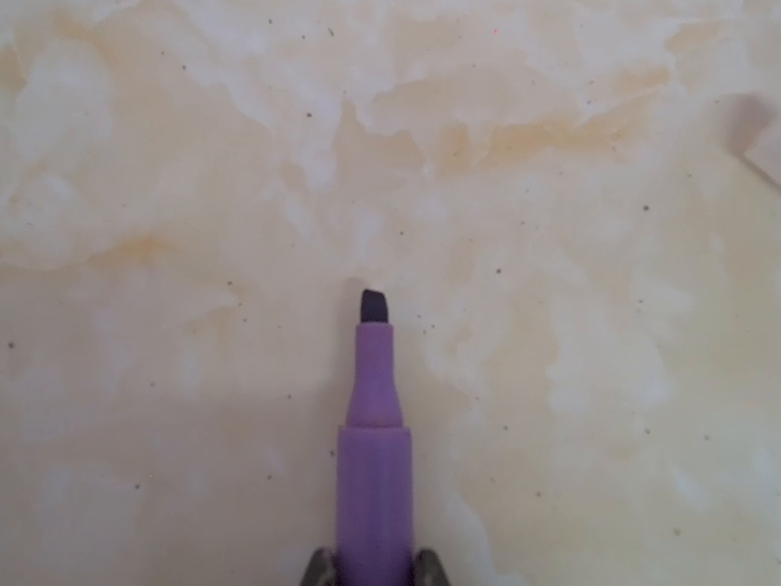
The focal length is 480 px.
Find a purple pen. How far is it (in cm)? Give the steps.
Location: (382, 502)
Opposite edges: (337, 511), (411, 511)
Size in pixels = 411 − 337 = 74 px
Actual size ≈ 1.4 cm
Distance = focal length × actual size ÷ size in pixels = 480 × 1.4 ÷ 74 = 9.1 cm
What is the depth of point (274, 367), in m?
0.107
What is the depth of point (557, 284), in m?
0.109
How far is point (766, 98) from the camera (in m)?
0.116
